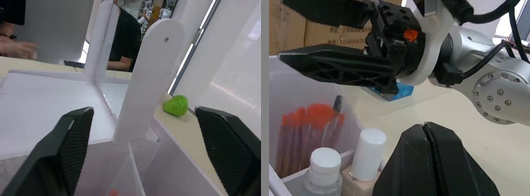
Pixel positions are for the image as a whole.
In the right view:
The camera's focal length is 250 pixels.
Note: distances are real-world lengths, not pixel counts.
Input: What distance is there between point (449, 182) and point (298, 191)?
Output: 17.1 centimetres
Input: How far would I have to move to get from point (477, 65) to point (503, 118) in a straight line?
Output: 6.0 centimetres
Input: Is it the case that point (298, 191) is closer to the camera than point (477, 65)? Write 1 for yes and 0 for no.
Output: 1
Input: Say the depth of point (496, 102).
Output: 23.7 centimetres
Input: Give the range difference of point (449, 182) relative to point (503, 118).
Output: -18.2 centimetres
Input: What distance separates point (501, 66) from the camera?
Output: 22.9 centimetres
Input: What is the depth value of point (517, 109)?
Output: 22.9 centimetres
